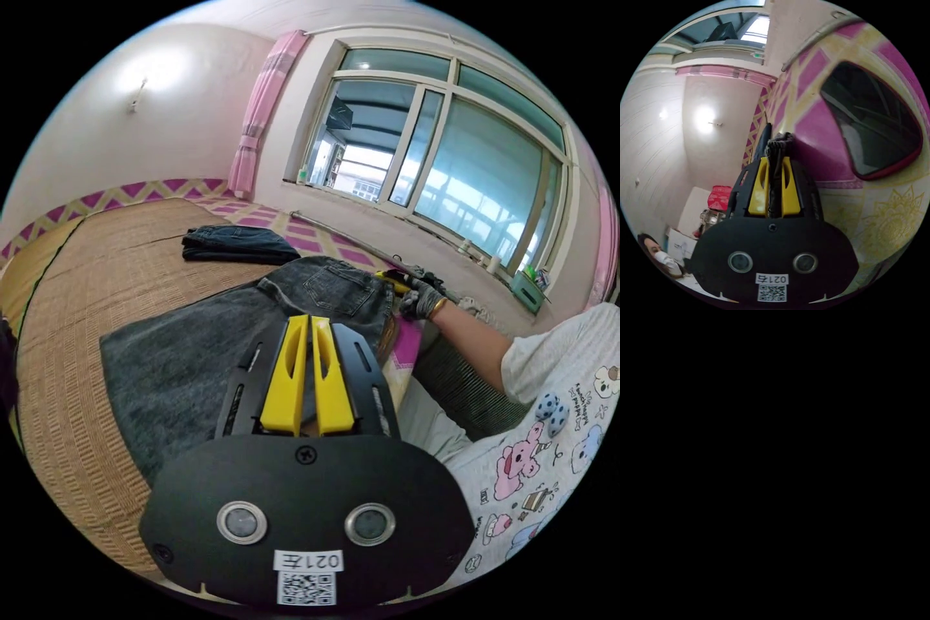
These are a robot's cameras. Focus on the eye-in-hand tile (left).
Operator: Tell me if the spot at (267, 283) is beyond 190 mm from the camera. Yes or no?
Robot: Yes.
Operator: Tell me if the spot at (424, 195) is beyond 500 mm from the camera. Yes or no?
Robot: Yes.
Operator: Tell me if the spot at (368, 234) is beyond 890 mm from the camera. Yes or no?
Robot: Yes.
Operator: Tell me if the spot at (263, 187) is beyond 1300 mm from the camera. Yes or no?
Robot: Yes.
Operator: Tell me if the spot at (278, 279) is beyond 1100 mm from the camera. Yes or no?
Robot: No.
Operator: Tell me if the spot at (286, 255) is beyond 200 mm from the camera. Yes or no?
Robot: Yes.
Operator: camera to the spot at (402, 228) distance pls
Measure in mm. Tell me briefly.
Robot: Depth: 1111 mm.
